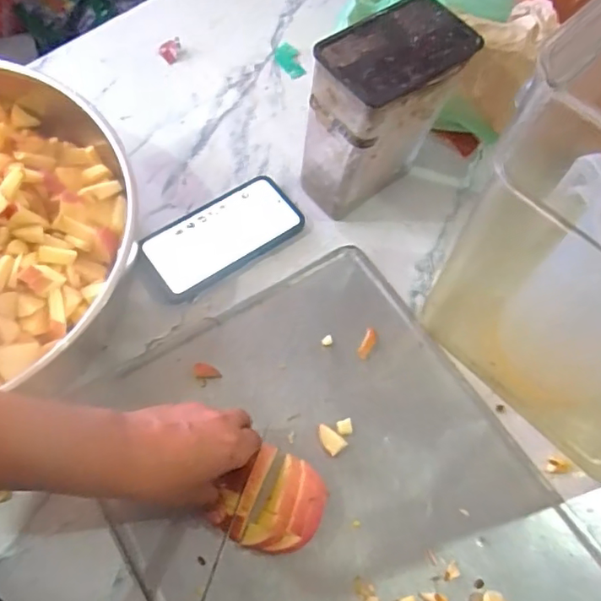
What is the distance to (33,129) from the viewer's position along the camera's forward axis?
0.579m

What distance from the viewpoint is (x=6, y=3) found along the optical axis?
149.7 centimetres

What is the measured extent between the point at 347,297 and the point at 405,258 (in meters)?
0.082

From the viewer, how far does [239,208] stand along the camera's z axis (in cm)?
59.3

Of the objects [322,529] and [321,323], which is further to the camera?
[321,323]

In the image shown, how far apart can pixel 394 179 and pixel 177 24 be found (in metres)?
0.359

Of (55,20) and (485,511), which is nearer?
(485,511)

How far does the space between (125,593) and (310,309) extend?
29.1cm

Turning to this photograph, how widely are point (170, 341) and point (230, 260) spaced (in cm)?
10.4

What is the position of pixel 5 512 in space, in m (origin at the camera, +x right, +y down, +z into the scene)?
(-0.240, 0.172, 0.447)

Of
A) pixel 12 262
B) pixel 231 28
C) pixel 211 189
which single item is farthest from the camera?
pixel 231 28

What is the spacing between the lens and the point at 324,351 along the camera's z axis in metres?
0.537

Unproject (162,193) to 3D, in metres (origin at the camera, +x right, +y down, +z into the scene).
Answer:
(-0.154, -0.119, 0.613)

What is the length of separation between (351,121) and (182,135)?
25.2 cm

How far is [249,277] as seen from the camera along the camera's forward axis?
0.562m

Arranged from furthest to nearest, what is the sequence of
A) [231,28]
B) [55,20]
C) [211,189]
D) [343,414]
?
[55,20]
[231,28]
[211,189]
[343,414]

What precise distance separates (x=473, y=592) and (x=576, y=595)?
8.6 centimetres

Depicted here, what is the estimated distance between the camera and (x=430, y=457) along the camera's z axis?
49.9 centimetres

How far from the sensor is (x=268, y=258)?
0.571m

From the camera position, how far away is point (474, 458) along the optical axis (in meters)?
0.501

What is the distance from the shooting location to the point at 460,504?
0.482 m

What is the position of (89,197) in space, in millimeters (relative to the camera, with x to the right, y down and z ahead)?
(-204, -100, 528)
